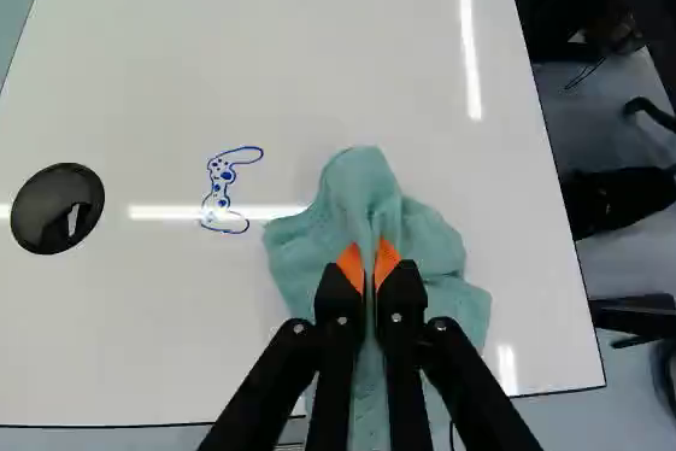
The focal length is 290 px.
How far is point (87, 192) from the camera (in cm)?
27.3
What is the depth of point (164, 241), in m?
0.267
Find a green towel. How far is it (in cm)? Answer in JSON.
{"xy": [359, 206], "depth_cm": 17.0}
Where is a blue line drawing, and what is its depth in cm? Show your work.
Position in the image: (217, 218)
Endpoints: (221, 232), (237, 148)
Apparent size = sqrt((237 - 221)^2 + (232 - 148)^2) = 86 px
True size ≈ 8.7 cm
Distance = focal length * true size / apparent size = 290 * 8.7 / 86 = 29.3 cm
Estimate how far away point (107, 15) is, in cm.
32.7
